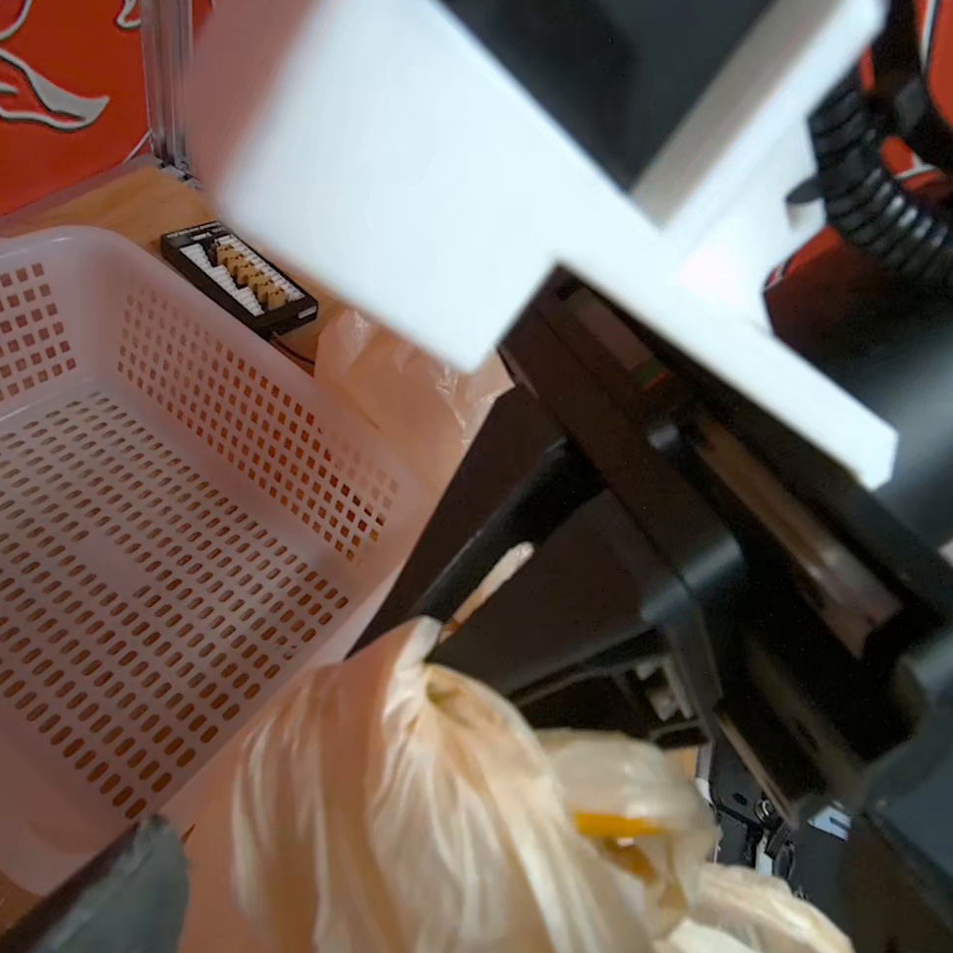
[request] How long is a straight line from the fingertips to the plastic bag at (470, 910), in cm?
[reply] 1.1 cm.
